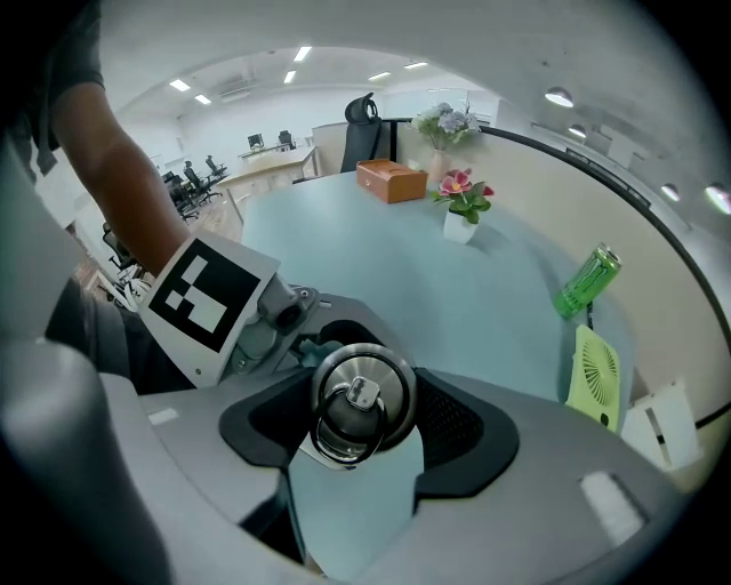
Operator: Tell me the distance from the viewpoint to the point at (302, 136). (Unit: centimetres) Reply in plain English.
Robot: Roughly 528.9 cm from the viewpoint.
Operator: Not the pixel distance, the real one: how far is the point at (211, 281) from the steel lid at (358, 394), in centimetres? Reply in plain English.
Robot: Best guess: 10.4 cm.
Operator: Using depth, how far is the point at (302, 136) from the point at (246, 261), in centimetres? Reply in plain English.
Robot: Estimated: 823.0 cm.
